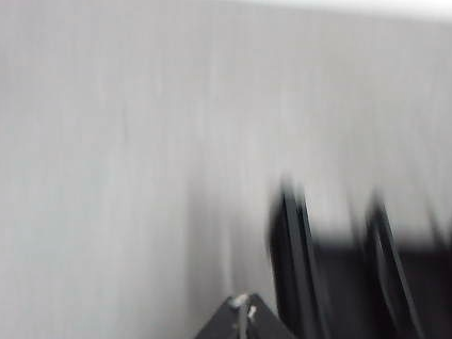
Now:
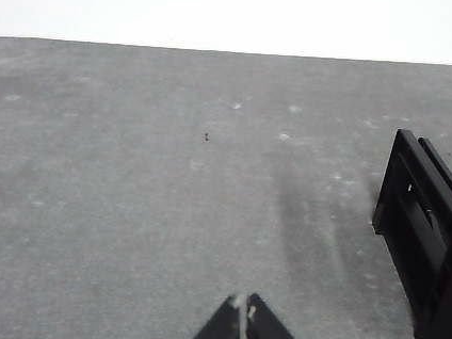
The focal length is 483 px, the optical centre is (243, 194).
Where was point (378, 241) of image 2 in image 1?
[267, 266]
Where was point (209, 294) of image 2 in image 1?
[120, 334]
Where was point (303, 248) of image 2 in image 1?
[202, 278]
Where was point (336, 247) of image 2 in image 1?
[230, 276]
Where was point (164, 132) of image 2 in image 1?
[84, 128]
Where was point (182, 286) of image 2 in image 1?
[98, 327]
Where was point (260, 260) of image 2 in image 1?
[165, 294]
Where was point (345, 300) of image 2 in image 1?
hidden
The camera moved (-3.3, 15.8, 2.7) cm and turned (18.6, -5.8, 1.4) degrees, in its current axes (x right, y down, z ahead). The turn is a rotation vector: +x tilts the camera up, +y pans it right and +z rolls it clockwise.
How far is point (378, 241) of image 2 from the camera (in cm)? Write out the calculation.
Same point in image 1: (267, 266)
Lens distortion: small
Corrected for the turn = (267, 266) rotated by (-18.6, 5.8, -1.4) degrees = (326, 442)
Shift in y = 442 - 241 = 201 px
Pixels from centre = 442 - 194 = 248 px
Depth = (focal length × move down - pixels from centre × move ahead) / shift = (483 × 15.8 - 248 × 2.7) / 201 = (7631.4 - 669.6) / 201 = 6961.8 / 201 = 34.6 cm
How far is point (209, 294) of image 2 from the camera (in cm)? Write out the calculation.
Same point in image 1: (120, 334)
Lens distortion: small
Corrected for the turn = (120, 334) rotated by (-18.6, 5.8, -1.4) degrees = (161, 527)
Shift in y = 527 - 294 = 233 px
Pixels from centre = 527 - 194 = 333 px
Depth = (focal length × move down - pixels from centre × move ahead) / shift = (483 × 15.8 - 333 × 2.7) / 233 = (7631.4 - 899.1) / 233 = 6732.3 / 233 = 28.9 cm
